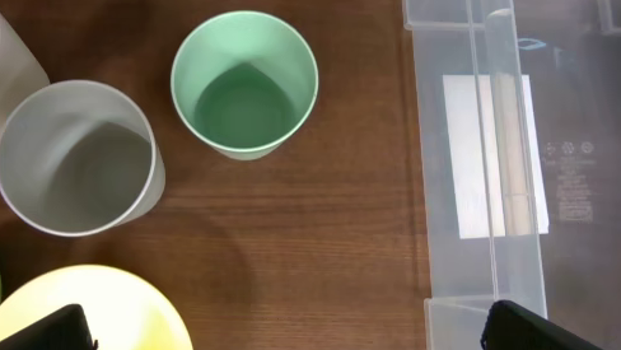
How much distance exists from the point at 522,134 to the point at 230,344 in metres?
0.217

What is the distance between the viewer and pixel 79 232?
0.656 feet

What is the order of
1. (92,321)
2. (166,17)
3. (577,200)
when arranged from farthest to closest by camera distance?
(577,200) > (166,17) > (92,321)

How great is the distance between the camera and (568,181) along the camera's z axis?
12.89 inches

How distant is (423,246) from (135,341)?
0.209 m

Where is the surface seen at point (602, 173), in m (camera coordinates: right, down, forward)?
(0.230, -0.001, 0.333)

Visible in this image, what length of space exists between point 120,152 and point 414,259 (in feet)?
0.731

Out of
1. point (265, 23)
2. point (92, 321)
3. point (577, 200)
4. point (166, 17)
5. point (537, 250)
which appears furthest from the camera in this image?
point (577, 200)

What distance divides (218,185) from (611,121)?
31.5cm

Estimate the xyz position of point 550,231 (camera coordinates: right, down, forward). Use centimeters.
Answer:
(18.2, 4.3, 32.0)

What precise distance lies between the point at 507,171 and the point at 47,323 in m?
0.177

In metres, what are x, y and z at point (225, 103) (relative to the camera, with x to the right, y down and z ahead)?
(-0.061, -0.051, 0.297)

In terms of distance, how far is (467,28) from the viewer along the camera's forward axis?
228 millimetres

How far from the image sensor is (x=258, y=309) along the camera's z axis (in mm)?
281

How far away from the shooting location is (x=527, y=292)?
0.174 meters

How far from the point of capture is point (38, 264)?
0.868 feet

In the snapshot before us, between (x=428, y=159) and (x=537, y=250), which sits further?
(x=428, y=159)

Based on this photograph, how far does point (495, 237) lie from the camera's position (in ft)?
0.634

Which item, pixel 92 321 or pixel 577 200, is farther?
pixel 577 200

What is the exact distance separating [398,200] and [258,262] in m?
0.112

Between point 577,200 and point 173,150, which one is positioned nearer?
point 173,150

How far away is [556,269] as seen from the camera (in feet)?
1.038

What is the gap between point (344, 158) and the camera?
0.307 m
